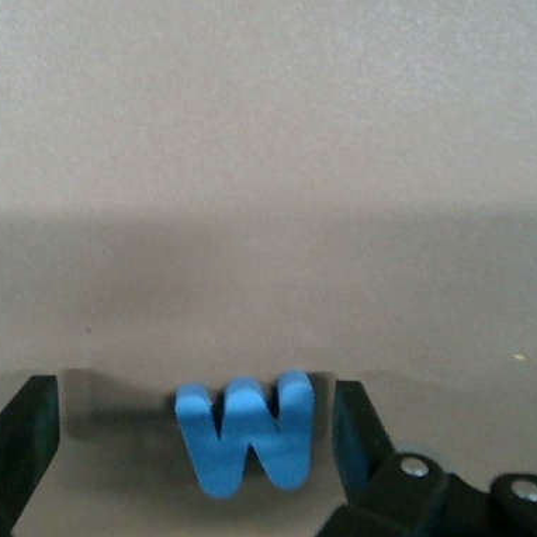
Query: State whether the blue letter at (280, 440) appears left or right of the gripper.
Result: right
